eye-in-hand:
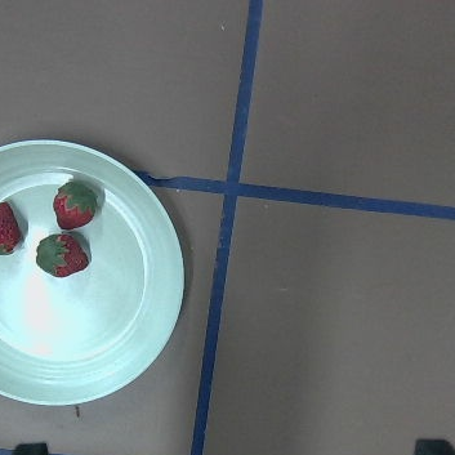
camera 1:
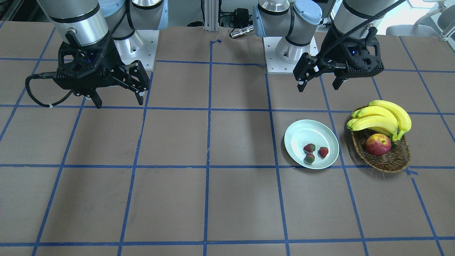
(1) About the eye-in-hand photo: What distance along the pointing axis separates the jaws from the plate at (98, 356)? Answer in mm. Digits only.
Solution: 309
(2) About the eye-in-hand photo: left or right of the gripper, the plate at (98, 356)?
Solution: left
